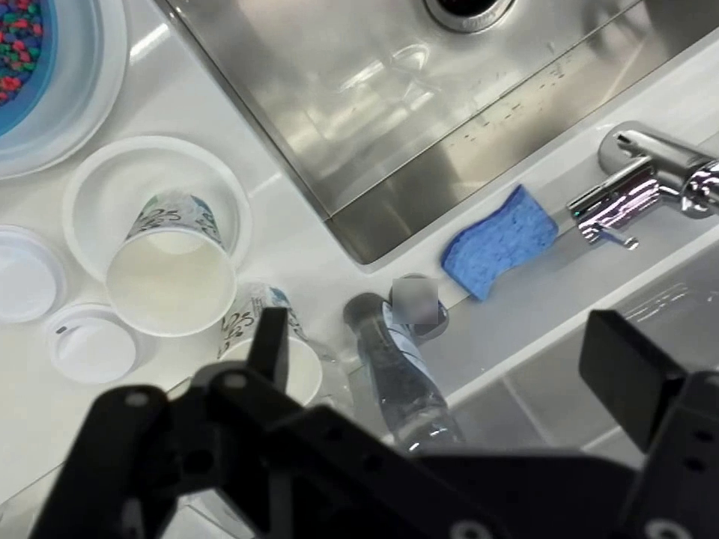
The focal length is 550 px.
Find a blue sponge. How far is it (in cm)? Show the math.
Position in the image: (514, 234)
Edges: (455, 279), (542, 209)
Size in the image = √((542 - 455)² + (279 - 209)²) = 112 px
Real size ≈ 10.8 cm
Distance = focal length × real size / size in the image = 550 × 10.8 / 112 = 53.0 cm
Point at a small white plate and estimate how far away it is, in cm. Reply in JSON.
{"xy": [141, 167], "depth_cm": 45.1}
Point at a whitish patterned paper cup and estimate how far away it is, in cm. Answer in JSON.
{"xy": [171, 278], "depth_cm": 43.8}
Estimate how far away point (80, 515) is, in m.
0.08
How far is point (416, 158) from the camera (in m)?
0.68
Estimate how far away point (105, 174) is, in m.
0.45
